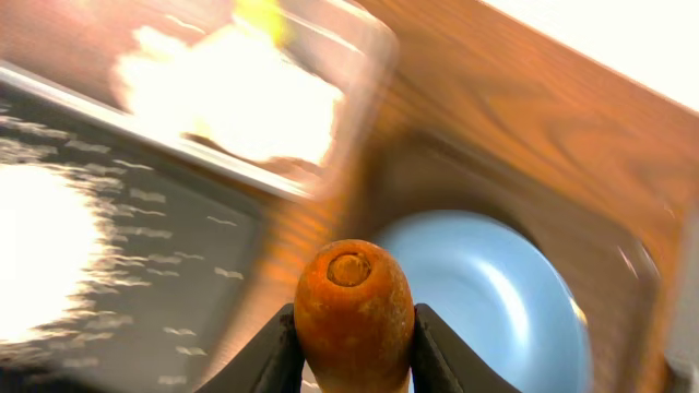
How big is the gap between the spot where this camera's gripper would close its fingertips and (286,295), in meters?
0.206

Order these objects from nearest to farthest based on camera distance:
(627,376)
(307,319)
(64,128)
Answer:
(307,319)
(64,128)
(627,376)

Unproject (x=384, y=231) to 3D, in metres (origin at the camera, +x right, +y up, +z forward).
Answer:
(0.029, -0.030, 0.311)

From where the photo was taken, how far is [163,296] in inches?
10.73

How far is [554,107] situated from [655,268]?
0.189 meters

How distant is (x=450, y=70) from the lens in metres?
0.352

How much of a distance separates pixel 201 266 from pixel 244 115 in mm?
132

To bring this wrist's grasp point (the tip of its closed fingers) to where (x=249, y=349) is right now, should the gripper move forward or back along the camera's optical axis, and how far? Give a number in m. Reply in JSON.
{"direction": "back", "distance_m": 0.027}

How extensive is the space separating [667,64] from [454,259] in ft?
1.024

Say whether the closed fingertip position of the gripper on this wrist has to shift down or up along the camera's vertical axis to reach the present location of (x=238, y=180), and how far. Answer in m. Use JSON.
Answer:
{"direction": "up", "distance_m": 0.048}

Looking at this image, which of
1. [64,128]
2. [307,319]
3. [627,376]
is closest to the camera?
[307,319]

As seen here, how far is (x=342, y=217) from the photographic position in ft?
1.008

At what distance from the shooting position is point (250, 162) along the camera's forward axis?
301mm

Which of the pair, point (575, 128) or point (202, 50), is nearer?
point (202, 50)

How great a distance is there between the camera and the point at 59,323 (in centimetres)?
25.8

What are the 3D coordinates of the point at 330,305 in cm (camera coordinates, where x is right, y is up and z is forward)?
(-0.5, -2.4, 7.8)

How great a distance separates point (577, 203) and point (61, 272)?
451 millimetres

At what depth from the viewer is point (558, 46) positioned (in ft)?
1.245

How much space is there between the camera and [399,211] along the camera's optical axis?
12.47 inches

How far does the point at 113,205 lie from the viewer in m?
0.277

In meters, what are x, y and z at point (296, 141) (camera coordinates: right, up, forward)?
(-0.048, 0.049, 0.311)

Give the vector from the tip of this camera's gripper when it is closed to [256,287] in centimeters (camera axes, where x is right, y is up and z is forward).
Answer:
(-7.6, -3.9, 19.0)

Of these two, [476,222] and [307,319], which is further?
[476,222]

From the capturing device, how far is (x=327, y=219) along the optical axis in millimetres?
305

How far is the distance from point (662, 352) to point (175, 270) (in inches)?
17.53

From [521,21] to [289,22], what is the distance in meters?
0.246
